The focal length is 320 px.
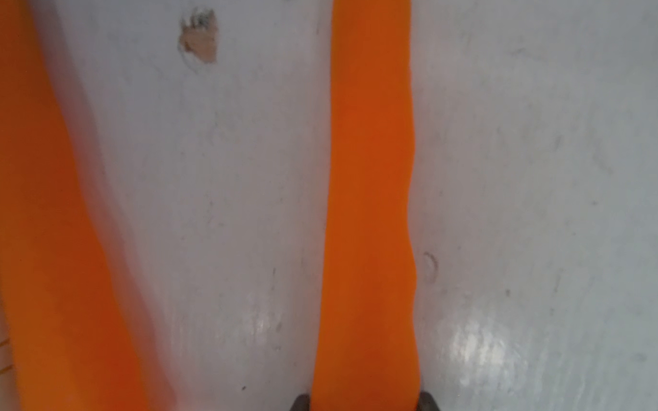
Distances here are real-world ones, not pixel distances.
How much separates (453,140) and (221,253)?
2.57 inches

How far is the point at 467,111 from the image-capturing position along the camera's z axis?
3.09 inches

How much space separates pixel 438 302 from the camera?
87 millimetres

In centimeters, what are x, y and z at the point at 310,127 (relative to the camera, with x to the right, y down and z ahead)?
(-0.4, -1.8, 8.0)

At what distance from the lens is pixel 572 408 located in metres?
0.094

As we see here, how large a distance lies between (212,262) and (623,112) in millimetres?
108

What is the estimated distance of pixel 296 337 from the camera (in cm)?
9.0

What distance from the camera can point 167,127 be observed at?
8.0 cm

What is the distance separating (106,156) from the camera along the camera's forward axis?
0.266 feet

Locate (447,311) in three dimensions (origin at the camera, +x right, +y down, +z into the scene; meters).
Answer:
(0.032, 0.027, 0.088)

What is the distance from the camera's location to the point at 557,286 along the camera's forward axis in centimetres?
8.6

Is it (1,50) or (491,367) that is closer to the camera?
(1,50)

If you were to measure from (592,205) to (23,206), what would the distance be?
0.133 meters

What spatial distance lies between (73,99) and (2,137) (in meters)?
0.017

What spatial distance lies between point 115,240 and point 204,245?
0.078 feet

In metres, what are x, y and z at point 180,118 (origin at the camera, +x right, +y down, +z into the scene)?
(-0.036, -0.020, 0.079)

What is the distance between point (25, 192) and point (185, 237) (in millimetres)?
33

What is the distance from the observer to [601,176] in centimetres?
8.0

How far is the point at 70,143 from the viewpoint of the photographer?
7.9cm
